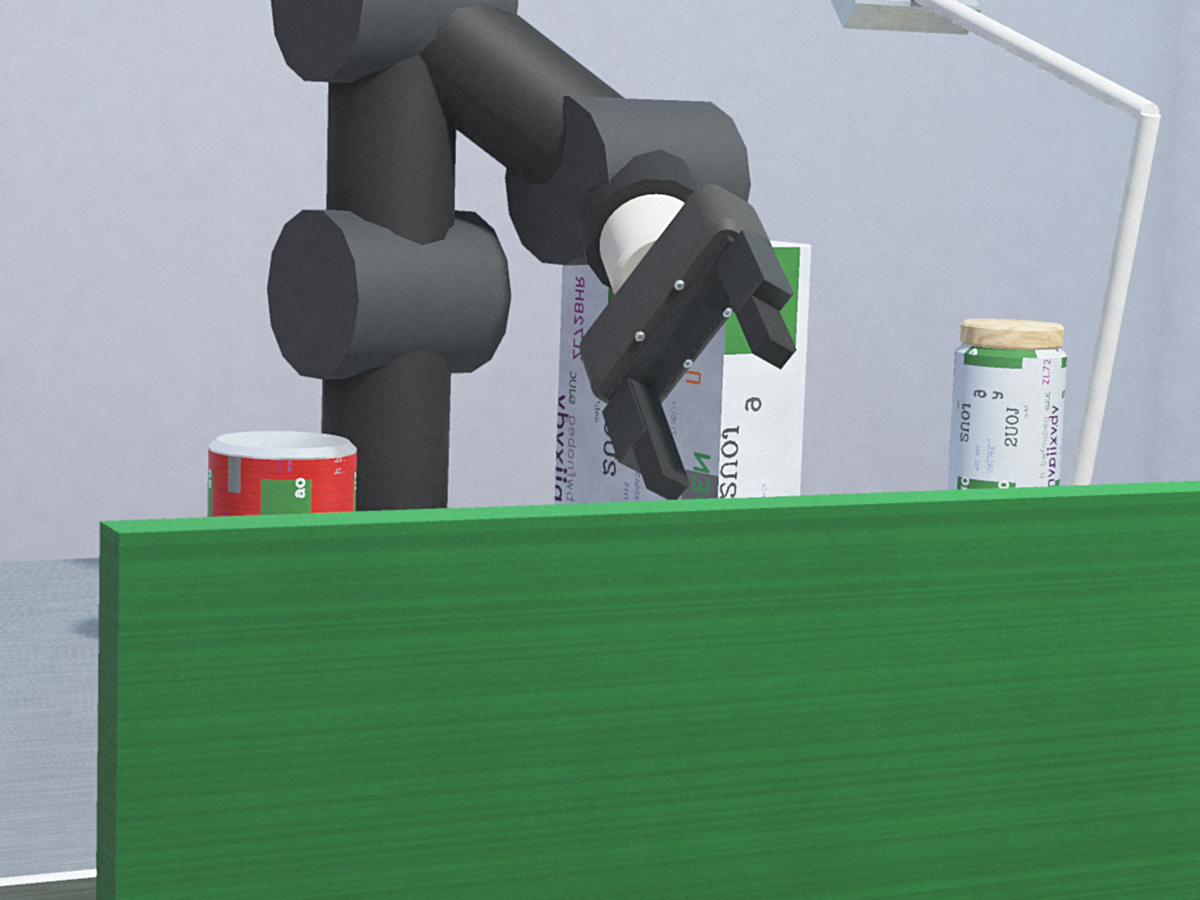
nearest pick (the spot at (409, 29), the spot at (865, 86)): spot at (409, 29)
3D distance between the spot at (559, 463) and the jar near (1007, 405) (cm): 31
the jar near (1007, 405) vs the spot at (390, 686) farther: jar near (1007, 405)
